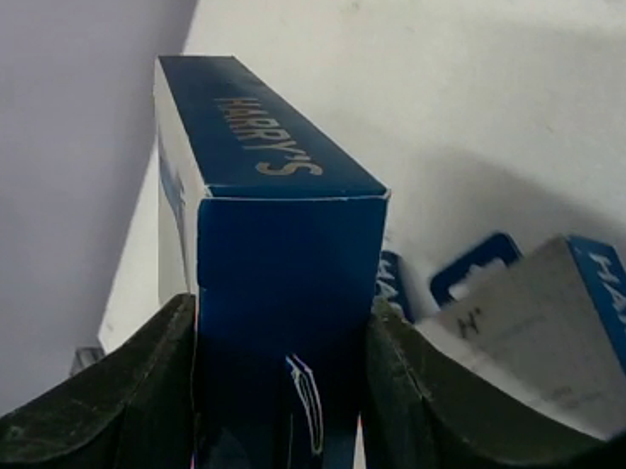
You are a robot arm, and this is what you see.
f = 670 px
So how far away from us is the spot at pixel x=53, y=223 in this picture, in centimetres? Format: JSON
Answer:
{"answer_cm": 73.6}
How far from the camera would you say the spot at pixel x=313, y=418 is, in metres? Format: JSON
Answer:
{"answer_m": 0.122}
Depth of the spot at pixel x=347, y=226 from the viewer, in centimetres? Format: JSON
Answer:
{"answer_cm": 11.5}
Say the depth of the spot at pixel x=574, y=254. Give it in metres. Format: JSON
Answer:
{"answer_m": 0.254}
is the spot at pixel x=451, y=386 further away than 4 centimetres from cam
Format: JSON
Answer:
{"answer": true}
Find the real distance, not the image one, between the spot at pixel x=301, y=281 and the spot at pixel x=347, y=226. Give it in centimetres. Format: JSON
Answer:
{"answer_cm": 1.3}
